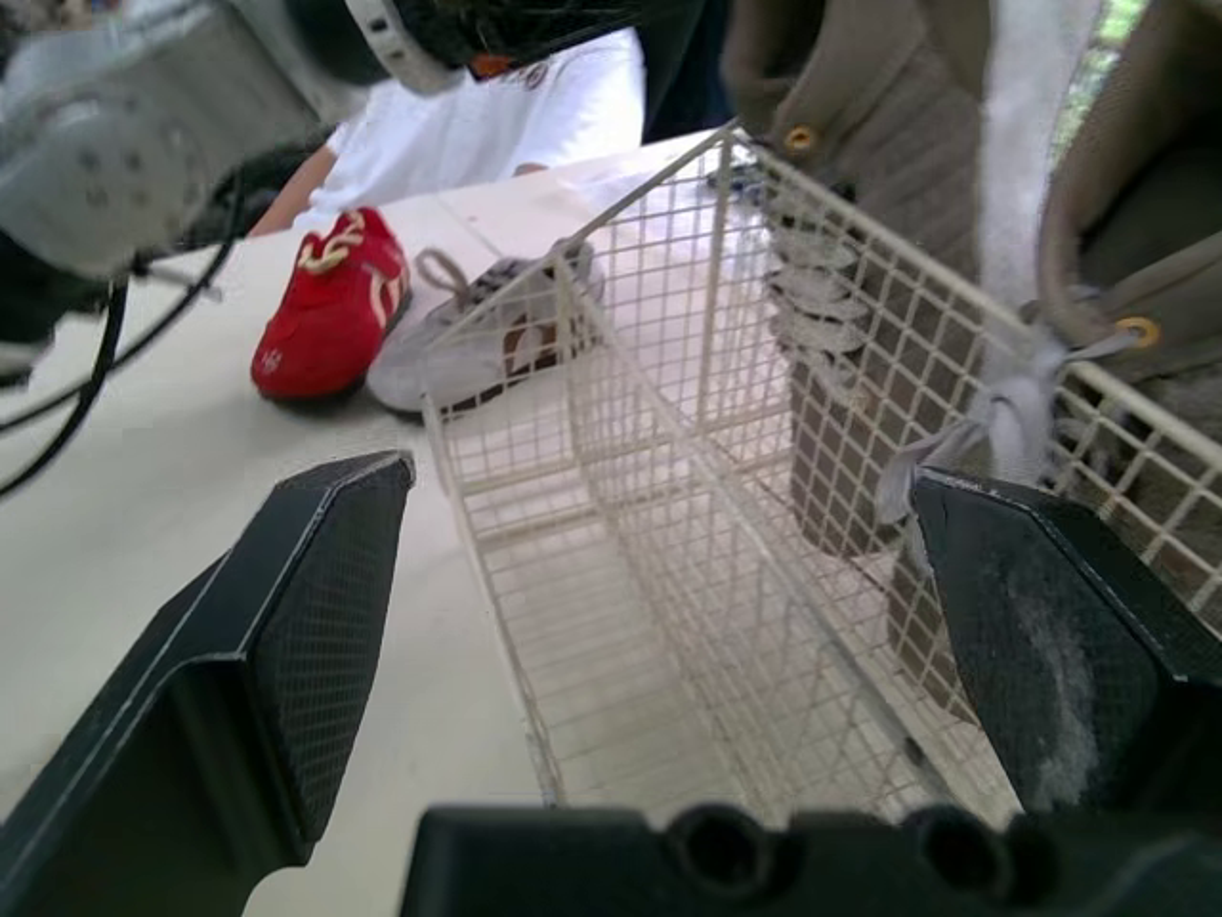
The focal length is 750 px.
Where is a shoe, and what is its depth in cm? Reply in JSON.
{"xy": [346, 297], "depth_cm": 46.1}
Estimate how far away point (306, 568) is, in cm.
6.7
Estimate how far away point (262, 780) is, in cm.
6.3
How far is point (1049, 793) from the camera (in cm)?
7.1
